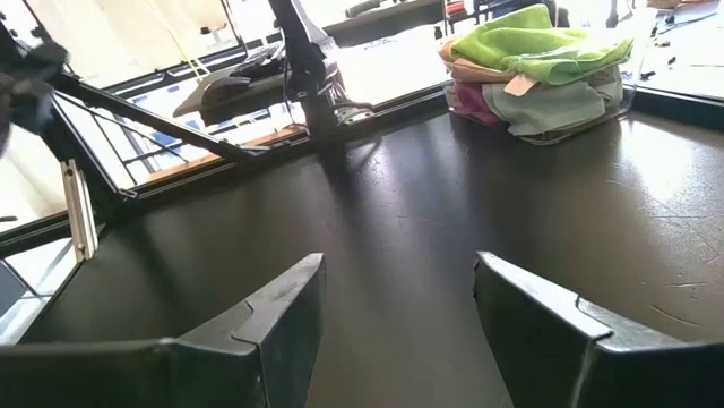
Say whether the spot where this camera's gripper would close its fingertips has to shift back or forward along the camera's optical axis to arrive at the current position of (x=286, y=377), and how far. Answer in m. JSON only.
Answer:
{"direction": "back", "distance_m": 0.038}

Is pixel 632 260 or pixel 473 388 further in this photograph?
pixel 632 260

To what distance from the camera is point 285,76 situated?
556 millimetres

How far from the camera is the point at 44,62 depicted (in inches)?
18.18

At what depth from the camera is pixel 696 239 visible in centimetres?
26.0

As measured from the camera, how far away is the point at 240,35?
2644mm

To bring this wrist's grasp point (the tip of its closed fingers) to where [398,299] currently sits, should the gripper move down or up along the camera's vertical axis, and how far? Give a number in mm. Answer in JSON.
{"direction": "down", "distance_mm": 53}

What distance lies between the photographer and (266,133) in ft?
2.379

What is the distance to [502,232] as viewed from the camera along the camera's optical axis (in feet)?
1.046

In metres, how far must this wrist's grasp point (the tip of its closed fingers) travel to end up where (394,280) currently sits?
0.198

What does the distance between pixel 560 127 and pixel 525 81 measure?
0.067m

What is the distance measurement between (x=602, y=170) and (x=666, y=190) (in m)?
0.058

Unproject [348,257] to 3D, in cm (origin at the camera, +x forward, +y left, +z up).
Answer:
(34.3, 1.9, -4.7)

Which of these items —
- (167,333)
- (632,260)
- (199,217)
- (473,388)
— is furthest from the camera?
(199,217)

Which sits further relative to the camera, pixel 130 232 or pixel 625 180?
pixel 130 232

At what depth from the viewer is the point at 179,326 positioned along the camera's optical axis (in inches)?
12.58

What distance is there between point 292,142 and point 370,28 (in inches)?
19.08

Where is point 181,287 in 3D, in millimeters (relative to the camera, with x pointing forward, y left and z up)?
(369, 188, -81)

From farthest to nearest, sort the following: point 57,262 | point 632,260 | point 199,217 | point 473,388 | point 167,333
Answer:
point 57,262 > point 199,217 > point 167,333 > point 632,260 > point 473,388

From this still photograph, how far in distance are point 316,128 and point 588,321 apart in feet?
1.870

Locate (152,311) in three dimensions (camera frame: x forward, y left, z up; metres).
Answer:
(0.349, 0.206, -0.099)

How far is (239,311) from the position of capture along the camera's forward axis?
0.230 feet

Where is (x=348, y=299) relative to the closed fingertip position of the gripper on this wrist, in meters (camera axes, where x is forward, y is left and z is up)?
(0.187, 0.027, -0.056)

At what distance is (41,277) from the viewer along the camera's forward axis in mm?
2181

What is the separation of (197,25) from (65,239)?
2465mm

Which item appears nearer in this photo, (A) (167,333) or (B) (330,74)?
(A) (167,333)

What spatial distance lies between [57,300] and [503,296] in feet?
1.658
